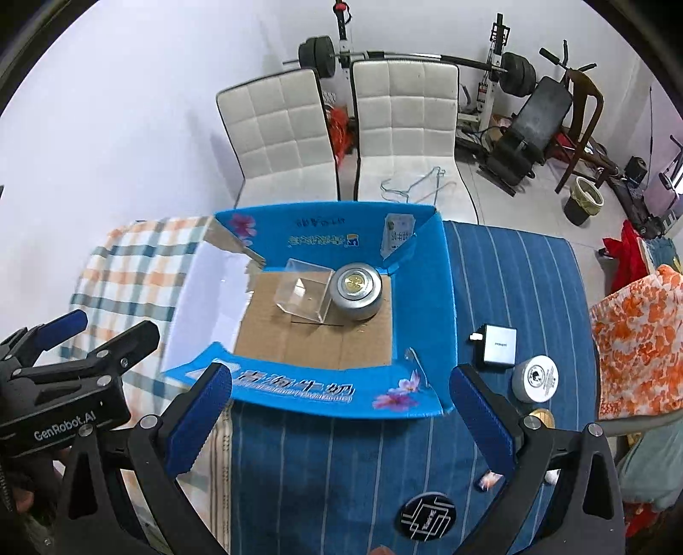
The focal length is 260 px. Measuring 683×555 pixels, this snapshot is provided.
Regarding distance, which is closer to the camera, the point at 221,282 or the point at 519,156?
the point at 221,282

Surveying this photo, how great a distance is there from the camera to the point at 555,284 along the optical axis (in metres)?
0.347

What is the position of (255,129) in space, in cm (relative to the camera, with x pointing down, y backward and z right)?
(-61.9, -84.2, -31.6)

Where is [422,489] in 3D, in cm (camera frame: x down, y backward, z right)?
(26.6, -26.2, 11.3)

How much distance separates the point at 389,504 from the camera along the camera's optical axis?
0.846 ft

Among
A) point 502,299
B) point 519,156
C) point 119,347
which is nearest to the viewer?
point 119,347

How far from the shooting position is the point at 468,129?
158.2 centimetres

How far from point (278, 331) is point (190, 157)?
0.911m

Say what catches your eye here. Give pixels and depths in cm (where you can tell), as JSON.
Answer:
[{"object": "round silver tin", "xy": [356, 291], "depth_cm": 33.0}, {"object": "blue cardboard box", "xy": [427, 308], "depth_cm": 29.3}, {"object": "dark round disc", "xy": [428, 517]}, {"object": "white charger block", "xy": [496, 347], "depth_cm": 30.4}, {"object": "small round white tin", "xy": [535, 379], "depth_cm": 26.8}, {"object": "clear plastic cube", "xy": [304, 295]}]

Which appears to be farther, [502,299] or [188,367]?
[502,299]

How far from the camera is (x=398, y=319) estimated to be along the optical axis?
35.5cm

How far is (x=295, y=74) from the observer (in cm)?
66.9

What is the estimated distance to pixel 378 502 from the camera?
0.859 ft

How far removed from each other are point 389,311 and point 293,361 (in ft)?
0.504

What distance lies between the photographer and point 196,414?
0.076m

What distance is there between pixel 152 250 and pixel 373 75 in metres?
0.867

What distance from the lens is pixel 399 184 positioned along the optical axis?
871 millimetres

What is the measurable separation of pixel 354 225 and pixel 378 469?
1.085ft
